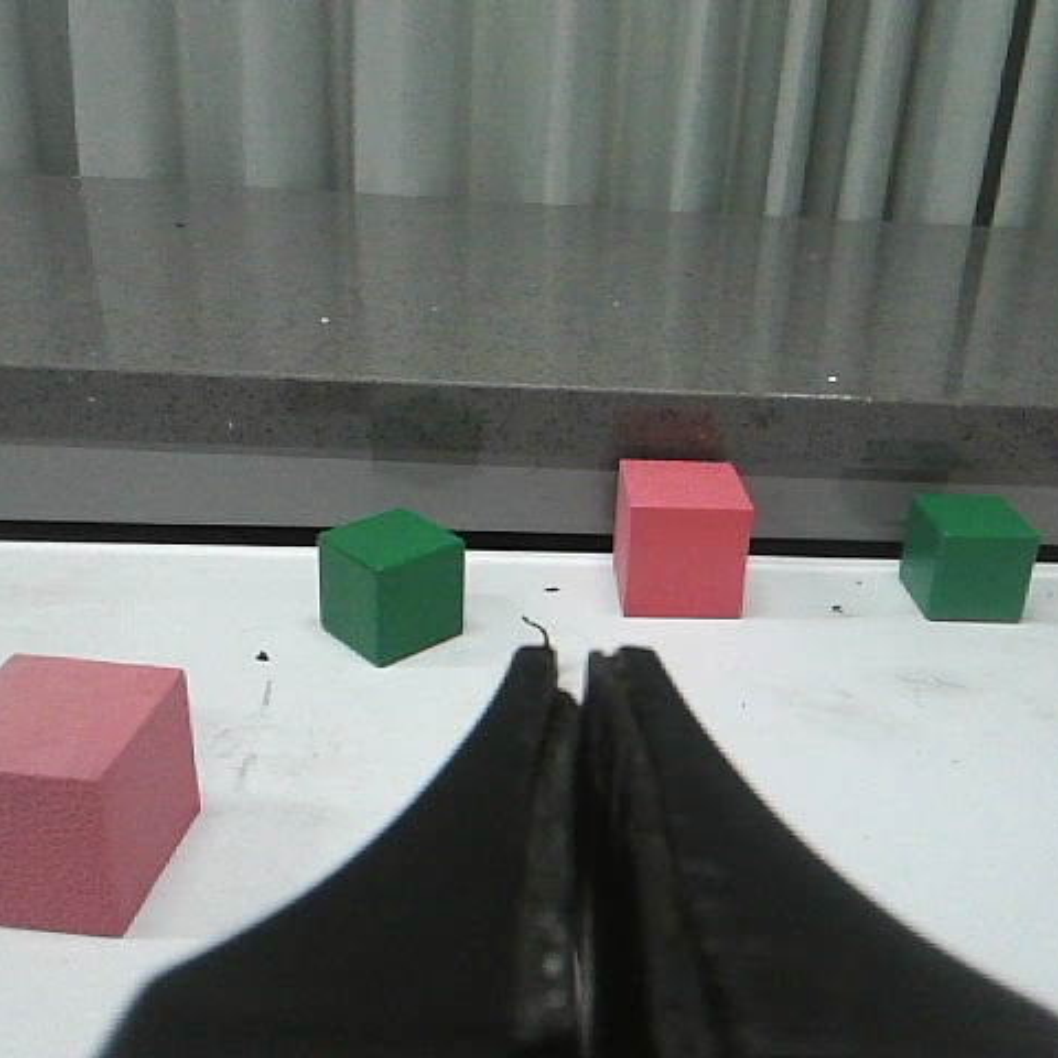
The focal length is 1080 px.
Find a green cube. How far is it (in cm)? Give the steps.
Position in the image: (391, 567)
Opposite edges: (390, 512), (394, 660)
Apparent span = √((394 - 390)² + (660 - 512)²) = 148 px
Physical span ≈ 6.9 cm
Distance = focal length × physical span / apparent span = 1080 × 6.9 / 148 = 50.4 cm
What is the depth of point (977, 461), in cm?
58.8
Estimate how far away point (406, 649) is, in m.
0.486
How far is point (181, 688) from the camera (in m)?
0.366
